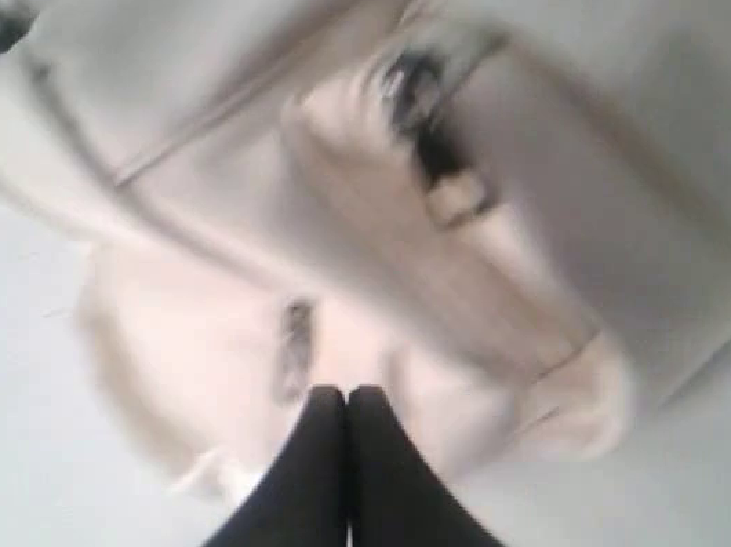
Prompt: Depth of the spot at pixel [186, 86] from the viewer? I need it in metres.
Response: 0.129 metres or so.

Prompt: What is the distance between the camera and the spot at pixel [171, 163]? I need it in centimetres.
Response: Estimated at 12.9 centimetres.

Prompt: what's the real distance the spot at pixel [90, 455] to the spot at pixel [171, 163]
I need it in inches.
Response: Just about 8.3 inches.

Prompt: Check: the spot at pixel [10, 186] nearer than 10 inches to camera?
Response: Yes

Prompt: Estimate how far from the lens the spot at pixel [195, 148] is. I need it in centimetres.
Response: 13.0 centimetres, roughly.

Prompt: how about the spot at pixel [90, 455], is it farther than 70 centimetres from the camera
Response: No

